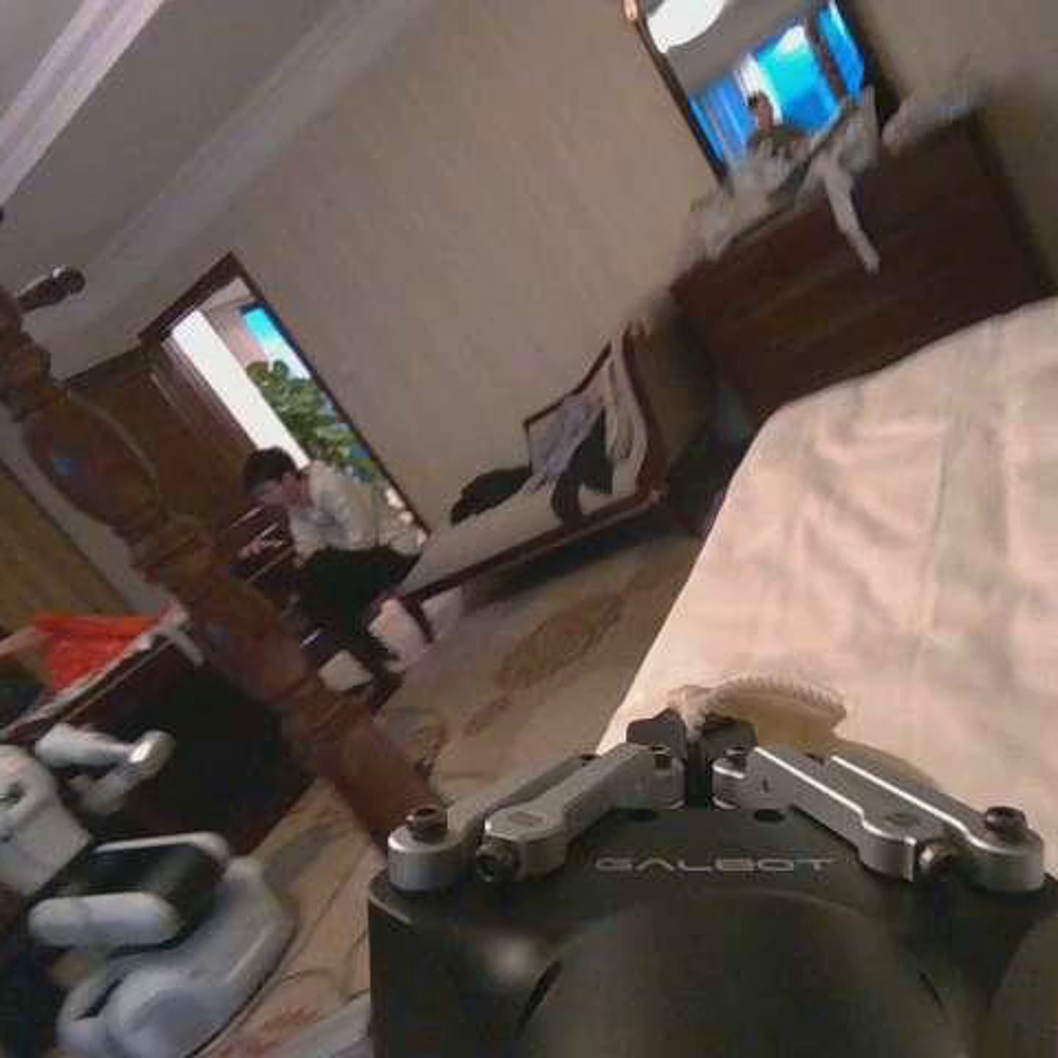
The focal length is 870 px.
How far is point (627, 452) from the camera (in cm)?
340.6
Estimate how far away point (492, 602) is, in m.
4.26
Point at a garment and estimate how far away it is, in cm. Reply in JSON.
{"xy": [347, 516], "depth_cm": 384.5}
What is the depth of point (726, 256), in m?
3.11
